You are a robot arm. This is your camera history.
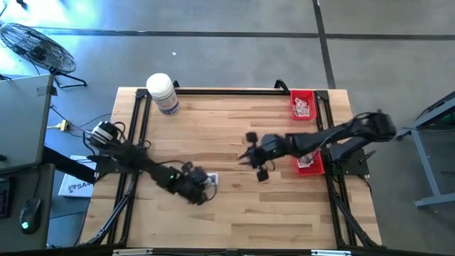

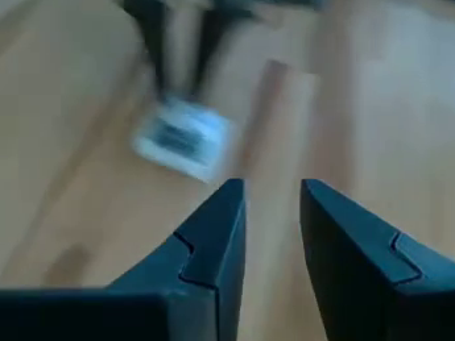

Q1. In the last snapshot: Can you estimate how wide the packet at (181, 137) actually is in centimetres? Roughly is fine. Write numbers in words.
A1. Six centimetres

